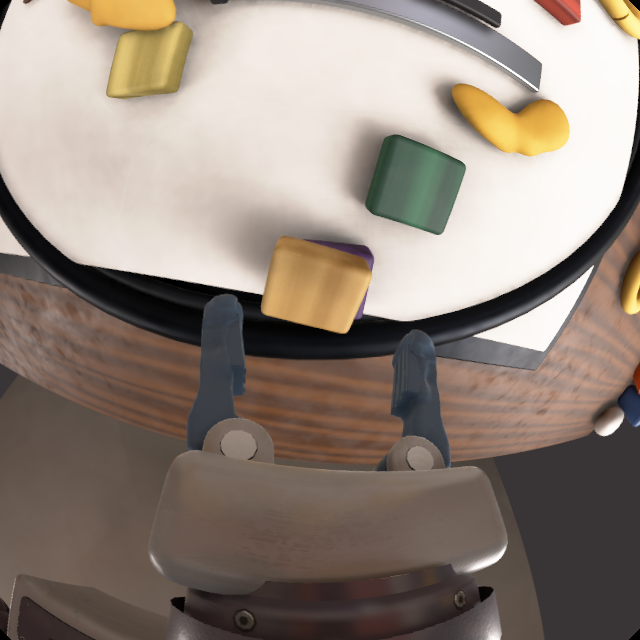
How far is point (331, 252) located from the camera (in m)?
0.163

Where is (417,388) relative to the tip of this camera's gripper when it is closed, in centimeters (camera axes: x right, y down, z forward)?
(3.5, 2.0, -3.0)

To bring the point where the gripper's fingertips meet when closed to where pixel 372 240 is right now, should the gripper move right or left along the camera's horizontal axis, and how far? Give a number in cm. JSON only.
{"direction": "right", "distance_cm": 3.9}

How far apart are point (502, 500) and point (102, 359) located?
1937 millimetres

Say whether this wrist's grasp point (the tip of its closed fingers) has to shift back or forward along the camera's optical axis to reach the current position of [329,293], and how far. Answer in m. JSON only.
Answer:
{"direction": "forward", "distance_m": 0.040}

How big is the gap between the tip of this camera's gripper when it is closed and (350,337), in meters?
0.120

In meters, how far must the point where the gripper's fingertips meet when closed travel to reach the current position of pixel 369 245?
0.107

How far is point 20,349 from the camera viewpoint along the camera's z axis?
301 millimetres

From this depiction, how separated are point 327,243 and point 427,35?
18.8cm

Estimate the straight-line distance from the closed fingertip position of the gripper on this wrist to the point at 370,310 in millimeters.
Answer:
121

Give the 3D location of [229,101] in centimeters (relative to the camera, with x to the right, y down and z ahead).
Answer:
(-6.3, -15.2, 13.5)

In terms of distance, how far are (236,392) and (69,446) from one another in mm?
1530

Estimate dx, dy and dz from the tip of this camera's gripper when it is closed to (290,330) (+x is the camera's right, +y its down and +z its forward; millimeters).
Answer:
(-28, 4, 118)

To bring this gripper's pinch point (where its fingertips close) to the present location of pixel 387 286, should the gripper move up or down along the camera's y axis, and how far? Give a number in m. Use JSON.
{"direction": "up", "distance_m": 0.034}

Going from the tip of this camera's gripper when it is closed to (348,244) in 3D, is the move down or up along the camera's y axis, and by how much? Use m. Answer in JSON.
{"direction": "up", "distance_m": 0.061}

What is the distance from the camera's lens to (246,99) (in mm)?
136

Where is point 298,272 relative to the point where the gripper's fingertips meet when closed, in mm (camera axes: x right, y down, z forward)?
(-14, -33, 32)

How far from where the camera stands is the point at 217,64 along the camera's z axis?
0.383 feet

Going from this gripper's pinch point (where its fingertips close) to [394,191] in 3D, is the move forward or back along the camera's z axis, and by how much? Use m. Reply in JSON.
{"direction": "forward", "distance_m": 0.031}

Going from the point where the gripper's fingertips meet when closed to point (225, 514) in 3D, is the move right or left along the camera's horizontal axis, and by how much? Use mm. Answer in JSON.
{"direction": "left", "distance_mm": 17}
